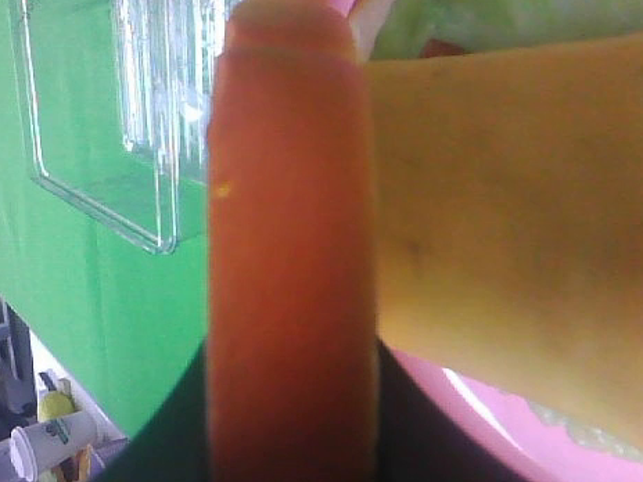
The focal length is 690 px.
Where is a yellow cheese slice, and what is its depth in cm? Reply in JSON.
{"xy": [525, 158], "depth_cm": 14.7}
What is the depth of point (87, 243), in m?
0.441
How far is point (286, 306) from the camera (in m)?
0.073
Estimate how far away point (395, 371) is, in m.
0.099
